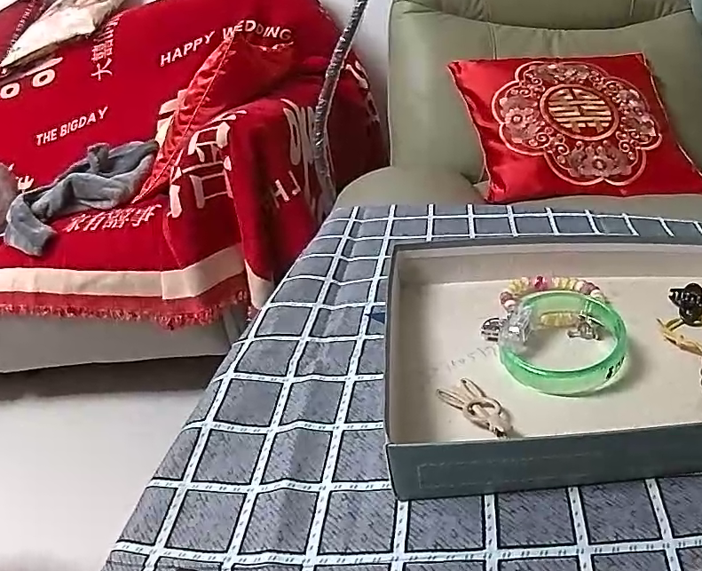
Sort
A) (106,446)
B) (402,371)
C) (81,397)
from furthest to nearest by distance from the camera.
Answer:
(81,397), (106,446), (402,371)

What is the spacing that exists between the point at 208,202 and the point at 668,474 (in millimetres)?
852

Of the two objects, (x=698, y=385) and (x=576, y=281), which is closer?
(x=698, y=385)

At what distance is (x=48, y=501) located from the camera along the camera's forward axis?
102.3cm

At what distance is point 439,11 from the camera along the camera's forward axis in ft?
3.708

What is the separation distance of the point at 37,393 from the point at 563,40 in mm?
1624

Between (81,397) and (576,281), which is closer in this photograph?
(576,281)

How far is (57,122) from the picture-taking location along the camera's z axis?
1.574 meters

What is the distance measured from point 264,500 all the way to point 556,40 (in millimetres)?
1170

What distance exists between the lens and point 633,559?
181mm

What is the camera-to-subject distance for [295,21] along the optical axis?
1.441 meters

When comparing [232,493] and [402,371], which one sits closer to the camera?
[232,493]

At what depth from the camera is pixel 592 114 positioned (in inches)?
35.51

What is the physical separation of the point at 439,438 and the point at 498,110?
32.99 inches

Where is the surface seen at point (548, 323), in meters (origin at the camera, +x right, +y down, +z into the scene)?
(0.126, 0.022, 0.335)

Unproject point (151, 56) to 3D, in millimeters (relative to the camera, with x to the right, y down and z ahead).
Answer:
(-612, -714, 1485)

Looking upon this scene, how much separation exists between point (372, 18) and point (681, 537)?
164.1 cm

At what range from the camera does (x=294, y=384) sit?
33.0cm

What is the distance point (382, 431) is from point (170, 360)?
4.087ft

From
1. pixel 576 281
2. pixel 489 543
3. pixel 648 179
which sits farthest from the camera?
pixel 648 179

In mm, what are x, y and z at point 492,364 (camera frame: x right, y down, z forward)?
(82, 45, 308)

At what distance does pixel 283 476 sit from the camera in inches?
10.27

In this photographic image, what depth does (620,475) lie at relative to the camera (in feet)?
0.708
